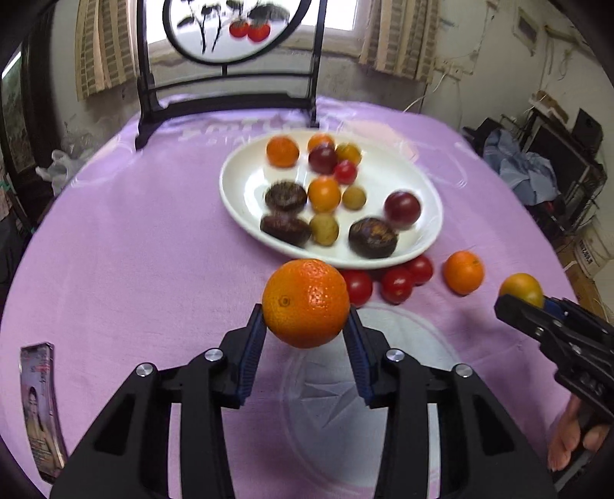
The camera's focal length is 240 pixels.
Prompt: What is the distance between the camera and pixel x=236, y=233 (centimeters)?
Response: About 22.6 centimeters.

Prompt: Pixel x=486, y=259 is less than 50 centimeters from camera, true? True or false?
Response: true

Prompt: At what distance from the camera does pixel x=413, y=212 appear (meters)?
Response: Around 0.220 meters.

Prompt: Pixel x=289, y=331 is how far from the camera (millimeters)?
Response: I'd estimate 99 millimeters.

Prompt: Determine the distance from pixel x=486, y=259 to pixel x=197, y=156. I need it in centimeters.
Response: It's about 43.2 centimeters.

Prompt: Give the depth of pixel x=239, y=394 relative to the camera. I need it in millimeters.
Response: About 65 millimeters.

